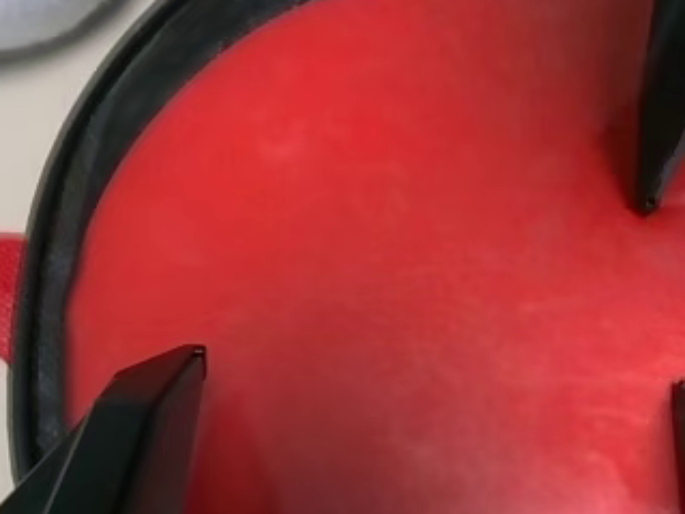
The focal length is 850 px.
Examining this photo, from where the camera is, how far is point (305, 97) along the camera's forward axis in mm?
171

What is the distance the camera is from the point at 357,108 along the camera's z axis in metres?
0.17

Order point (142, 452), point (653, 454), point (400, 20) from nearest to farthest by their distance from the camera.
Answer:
point (142, 452)
point (653, 454)
point (400, 20)

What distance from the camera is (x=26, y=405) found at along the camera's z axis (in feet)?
0.47

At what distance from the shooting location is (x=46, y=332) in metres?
0.15

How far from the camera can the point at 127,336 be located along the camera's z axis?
0.15m

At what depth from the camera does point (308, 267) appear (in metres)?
0.15

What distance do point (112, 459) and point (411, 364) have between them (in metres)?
0.06

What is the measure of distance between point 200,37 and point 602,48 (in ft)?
0.27

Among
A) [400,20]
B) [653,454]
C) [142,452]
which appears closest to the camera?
[142,452]

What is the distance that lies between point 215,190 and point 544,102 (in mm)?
68

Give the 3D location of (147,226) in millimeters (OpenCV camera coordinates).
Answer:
(-36, -5, 158)

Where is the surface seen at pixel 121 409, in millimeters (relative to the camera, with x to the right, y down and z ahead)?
(-27, 18, 101)

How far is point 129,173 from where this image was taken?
0.16 meters

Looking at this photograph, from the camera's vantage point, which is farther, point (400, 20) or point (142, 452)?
point (400, 20)

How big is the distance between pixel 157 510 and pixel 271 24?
4.60 inches

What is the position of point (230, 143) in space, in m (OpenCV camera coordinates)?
(-0.021, -0.021, 0.165)

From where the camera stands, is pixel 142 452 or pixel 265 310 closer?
pixel 142 452

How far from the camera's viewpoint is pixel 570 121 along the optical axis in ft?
0.56

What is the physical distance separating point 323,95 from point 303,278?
0.137 feet

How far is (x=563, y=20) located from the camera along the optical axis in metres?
0.18

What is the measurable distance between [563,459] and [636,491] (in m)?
0.01

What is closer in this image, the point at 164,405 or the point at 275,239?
the point at 164,405
